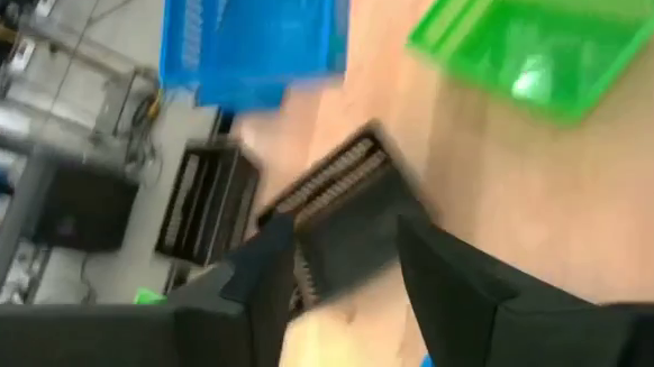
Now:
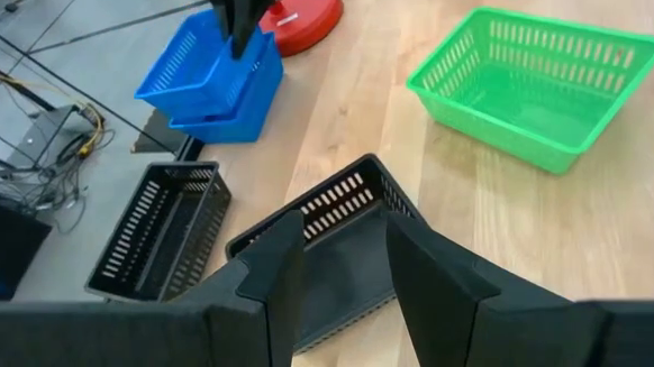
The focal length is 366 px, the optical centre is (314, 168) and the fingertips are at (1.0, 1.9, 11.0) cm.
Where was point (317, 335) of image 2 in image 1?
[337, 290]
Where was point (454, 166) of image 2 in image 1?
[465, 123]
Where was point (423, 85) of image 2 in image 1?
[424, 43]
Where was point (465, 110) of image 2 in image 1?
[471, 67]
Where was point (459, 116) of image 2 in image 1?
[462, 73]
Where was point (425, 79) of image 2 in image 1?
[427, 35]
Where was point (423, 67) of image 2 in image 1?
[424, 22]
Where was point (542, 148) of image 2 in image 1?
[546, 106]
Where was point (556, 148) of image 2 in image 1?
[560, 106]
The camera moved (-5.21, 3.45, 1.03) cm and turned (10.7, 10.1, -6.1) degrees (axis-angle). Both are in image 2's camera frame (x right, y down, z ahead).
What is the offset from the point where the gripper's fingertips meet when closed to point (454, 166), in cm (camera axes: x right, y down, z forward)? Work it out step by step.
Match in image 1: (465, 123)
Lens distortion: small
Corrected for the turn = (465, 123) rotated by (-10.7, -10.1, 6.1) degrees = (394, 204)
Parallax in x = 394 - 454 = -60 px
Pixels from centre = 394 - 314 = 80 px
Depth = (focal length * move right - pixels from centre * move ahead) / parallax = (366 * (-5.21) - 80 * 1.03) / (-60) = (-1906.86 - 82.4) / (-60) = -1989.26 / (-60) = 33.2 cm
Right of the camera = (x - centre x) * depth / focal length = (454 - 314) * 33.2 / 366 = 12.7 cm
Down from the camera = (y - centre y) * depth / focal length = (166 - 168) * 33.2 / 366 = -0.2 cm
From the fingertips = (right, down, depth) - fingertips = (12.7, -0.2, 33.2) - (1.0, 1.9, 11.0) = (11.7, -2.1, 22.2) cm
Between the fingers? no
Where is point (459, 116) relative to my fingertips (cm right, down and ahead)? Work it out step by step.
Match in image 1: (462, 73)
Lens distortion: small
Corrected for the turn = (462, 73) rotated by (-10.7, -10.1, 6.1) degrees = (393, 158)
Parallax in x = 393 - 459 = -66 px
Pixels from centre = 393 - 314 = 79 px
Depth = (focal length * move right - pixels from centre * move ahead) / parallax = (366 * (-5.21) - 79 * 1.03) / (-66) = (-1906.86 - 81.37) / (-66) = -1988.23 / (-66) = 30.1 cm
Right of the camera = (x - centre x) * depth / focal length = (459 - 314) * 30.1 / 366 = 11.9 cm
Down from the camera = (y - centre y) * depth / focal length = (116 - 168) * 30.1 / 366 = -4.3 cm
From the fingertips = (right, down, depth) - fingertips = (11.9, -4.3, 30.1) - (1.0, 1.9, 11.0) = (10.9, -6.2, 19.1) cm
Between the fingers? no
